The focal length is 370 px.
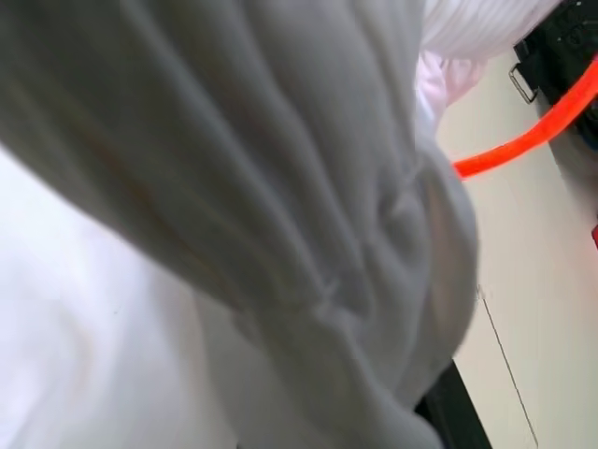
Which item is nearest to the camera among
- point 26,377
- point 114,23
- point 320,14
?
point 114,23

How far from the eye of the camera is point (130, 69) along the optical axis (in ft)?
0.200

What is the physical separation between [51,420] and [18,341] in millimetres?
28

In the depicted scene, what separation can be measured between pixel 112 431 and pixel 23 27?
4.94 inches

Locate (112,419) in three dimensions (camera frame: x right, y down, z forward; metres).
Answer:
(-0.063, 0.067, 0.126)

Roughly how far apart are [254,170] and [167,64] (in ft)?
0.076

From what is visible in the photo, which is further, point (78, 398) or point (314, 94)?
point (78, 398)

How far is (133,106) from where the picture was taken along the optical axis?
0.064m

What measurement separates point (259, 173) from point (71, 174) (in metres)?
0.041

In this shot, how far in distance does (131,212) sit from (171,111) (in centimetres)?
2.4

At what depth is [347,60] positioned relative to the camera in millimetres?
80

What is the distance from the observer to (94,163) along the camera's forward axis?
0.070 meters

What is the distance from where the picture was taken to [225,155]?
0.066m

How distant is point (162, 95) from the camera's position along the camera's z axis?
0.205 feet

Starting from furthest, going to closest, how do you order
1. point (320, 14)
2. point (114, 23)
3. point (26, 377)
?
point (26, 377)
point (320, 14)
point (114, 23)

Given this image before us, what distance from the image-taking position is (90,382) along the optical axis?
12.6 centimetres

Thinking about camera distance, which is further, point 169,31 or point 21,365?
point 21,365

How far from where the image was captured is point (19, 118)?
6.9cm

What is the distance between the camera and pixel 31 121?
0.221ft

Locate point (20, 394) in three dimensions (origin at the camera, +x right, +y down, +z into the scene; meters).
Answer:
(-0.088, 0.054, 0.116)

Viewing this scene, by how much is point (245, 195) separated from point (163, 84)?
0.023m

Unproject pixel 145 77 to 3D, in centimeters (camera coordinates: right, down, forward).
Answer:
(-2.5, -2.5, 6.1)

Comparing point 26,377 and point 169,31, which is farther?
point 26,377
